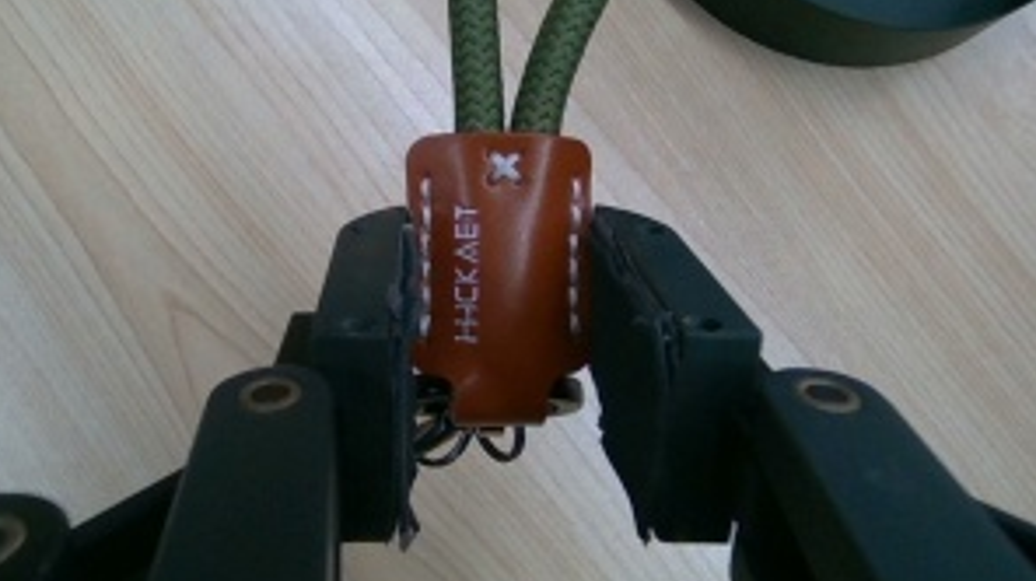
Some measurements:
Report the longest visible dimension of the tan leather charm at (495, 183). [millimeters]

32 mm

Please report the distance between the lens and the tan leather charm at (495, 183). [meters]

0.084 m

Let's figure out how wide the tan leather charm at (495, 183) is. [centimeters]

1.9 cm

